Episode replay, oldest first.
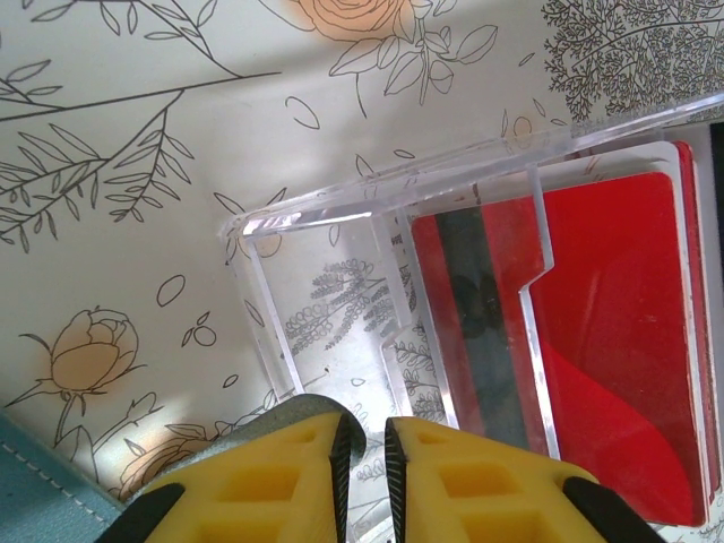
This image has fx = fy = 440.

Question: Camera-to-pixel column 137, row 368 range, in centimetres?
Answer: 10.1 cm

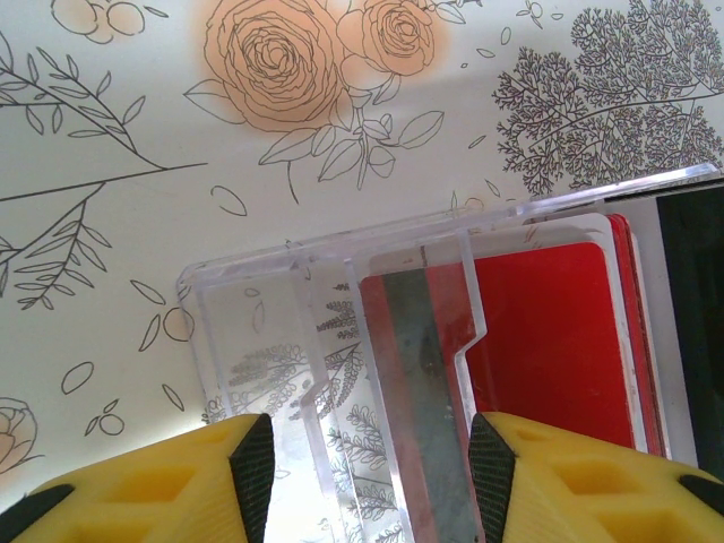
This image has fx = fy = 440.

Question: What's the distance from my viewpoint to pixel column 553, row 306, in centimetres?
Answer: 8.9 cm

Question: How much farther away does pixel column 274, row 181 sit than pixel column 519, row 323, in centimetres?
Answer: 2.9 cm

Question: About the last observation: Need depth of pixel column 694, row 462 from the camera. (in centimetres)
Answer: 9.0 cm

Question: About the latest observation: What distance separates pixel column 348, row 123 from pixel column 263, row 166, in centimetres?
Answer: 3.0 cm

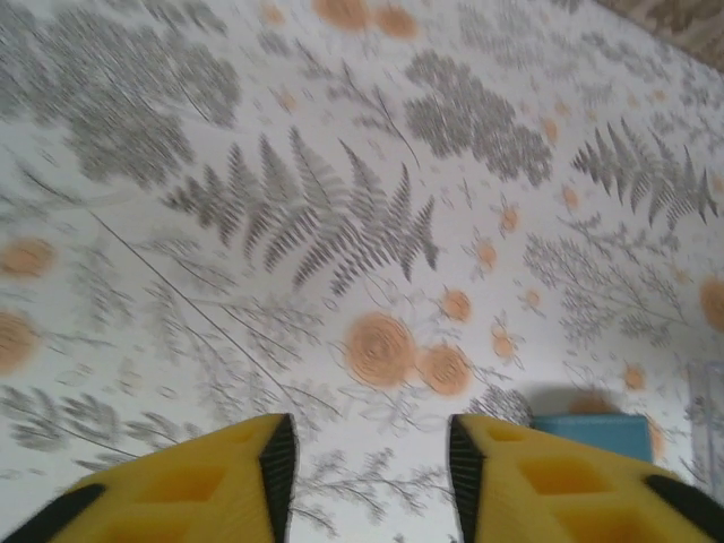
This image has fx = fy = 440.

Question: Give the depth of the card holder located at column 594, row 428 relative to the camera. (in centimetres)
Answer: 24.3 cm

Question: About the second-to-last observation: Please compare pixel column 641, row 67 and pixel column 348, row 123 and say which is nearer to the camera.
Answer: pixel column 348, row 123

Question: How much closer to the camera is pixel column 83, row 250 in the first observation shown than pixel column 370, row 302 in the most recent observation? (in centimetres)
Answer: 15.4 cm

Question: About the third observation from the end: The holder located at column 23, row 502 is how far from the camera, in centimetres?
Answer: 8.8 cm

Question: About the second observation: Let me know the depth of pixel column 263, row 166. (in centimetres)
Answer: 12.1 cm

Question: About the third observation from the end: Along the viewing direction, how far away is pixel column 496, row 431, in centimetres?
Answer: 11.8 cm

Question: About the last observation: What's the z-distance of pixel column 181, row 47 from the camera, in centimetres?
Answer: 25.8 cm

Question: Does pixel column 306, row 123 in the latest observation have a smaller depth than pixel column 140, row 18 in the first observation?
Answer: nope

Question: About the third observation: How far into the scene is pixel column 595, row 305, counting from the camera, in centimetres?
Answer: 30.2 cm

